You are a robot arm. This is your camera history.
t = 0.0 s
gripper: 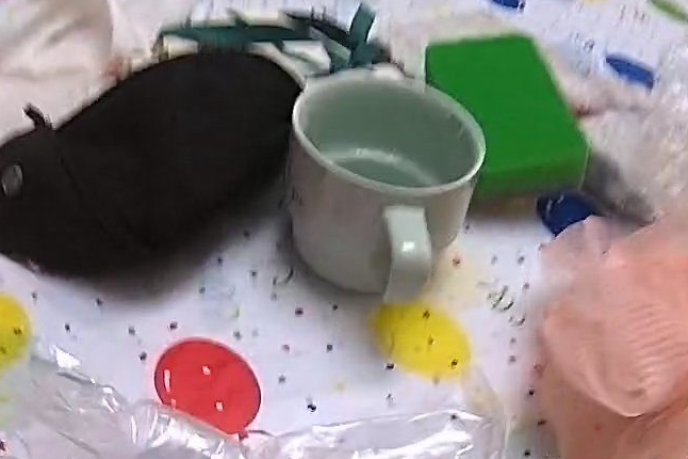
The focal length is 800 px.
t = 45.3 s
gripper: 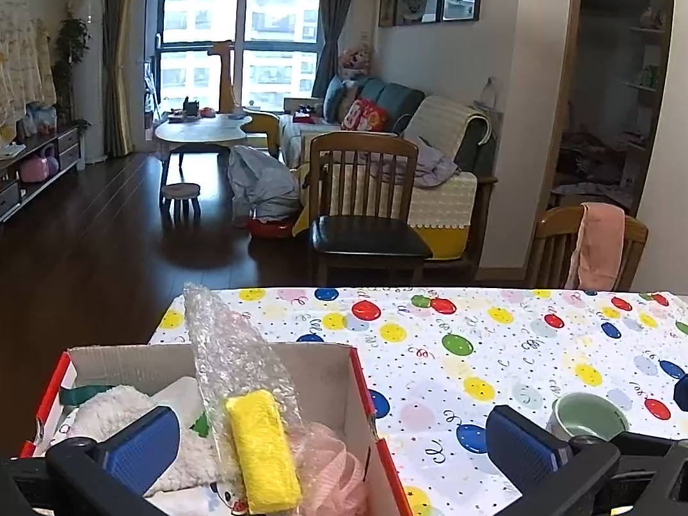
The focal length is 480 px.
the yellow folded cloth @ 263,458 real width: 0.040 metres.
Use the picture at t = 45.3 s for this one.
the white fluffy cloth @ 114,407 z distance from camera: 0.296 metres.
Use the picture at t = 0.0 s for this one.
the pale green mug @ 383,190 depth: 0.314 metres.
